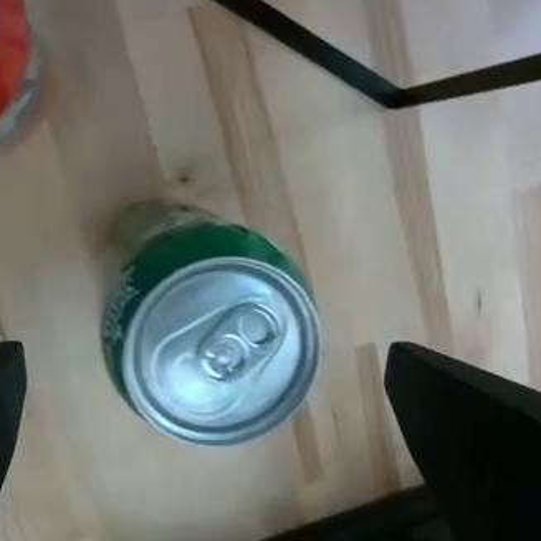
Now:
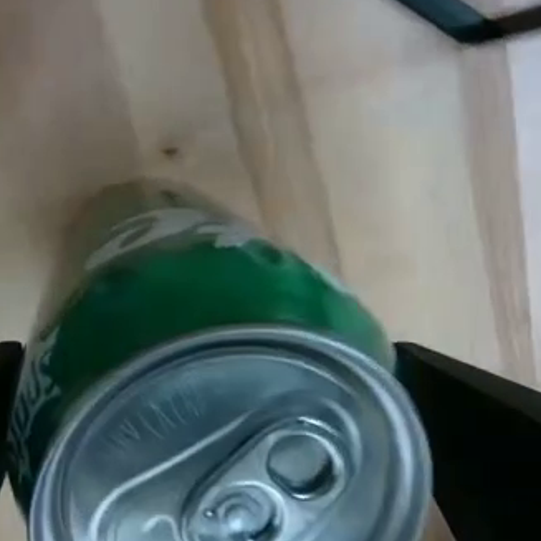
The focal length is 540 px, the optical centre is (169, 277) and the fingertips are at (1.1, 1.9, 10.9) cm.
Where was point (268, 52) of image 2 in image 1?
[251, 110]
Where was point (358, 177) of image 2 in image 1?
[316, 198]
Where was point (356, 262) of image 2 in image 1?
[317, 259]
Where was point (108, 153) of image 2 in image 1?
[140, 181]
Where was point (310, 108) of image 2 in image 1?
[281, 149]
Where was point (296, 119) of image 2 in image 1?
[271, 157]
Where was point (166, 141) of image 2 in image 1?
[181, 172]
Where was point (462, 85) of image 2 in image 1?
[386, 134]
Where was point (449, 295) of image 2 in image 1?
[385, 283]
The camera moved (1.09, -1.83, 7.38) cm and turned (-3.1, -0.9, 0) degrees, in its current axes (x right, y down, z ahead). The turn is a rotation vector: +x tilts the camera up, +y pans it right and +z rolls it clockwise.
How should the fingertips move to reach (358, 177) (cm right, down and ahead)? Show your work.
Match in image 1: (316, 198)
Lens distortion: small
Without the rotation = (316, 198) rotated by (3.1, 0.9, 0) degrees = (327, 167)
Parallax in x = 327 - 358 = -31 px
Pixels from centre = 327 - 169 = 158 px
Depth = (focal length * move right - pixels from centre * move ahead) / parallax = (540 * 1.09 - 158 * 7.38) / (-31) = (588.6 - 1166.04) / (-31) = -577.44 / (-31) = 18.6 cm
Right of the camera = (x - centre x) * depth / focal length = (358 - 169) * 18.6 / 540 = 6.5 cm
Down from the camera = (y - centre y) * depth / focal length = (177 - 277) * 18.6 / 540 = -3.4 cm
From the fingertips = (right, down, depth) - fingertips = (6.5, -3.4, 18.6) - (1.1, 1.9, 10.9) = (5.4, -5.3, 7.7) cm
If I closed now, would that point be between the fingertips? no
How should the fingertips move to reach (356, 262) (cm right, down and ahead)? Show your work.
Match in image 1: (317, 259)
Lens distortion: small
Without the rotation = (317, 259) rotated by (3.1, 0.9, 0) degrees = (327, 230)
Parallax in y = 230 - 262 = -32 px
Pixels from centre = 230 - 277 = -47 px
Depth = (focal length * move down - pixels from centre * move ahead) / parallax = (540 * (-1.83) - (-47) * 7.38) / (-32) = (-988.2 - (-346.86)) / (-32) = -641.34 / (-32) = 20.0 cm
Right of the camera = (x - centre x) * depth / focal length = (356 - 169) * 20.0 / 540 = 6.9 cm
Down from the camera = (y - centre y) * depth / focal length = (262 - 277) * 20.0 / 540 = -0.6 cm
From the fingertips = (right, down, depth) - fingertips = (6.9, -0.6, 20.0) - (1.1, 1.9, 10.9) = (5.8, -2.5, 9.1) cm
If I closed now, would that point be between the fingertips? no
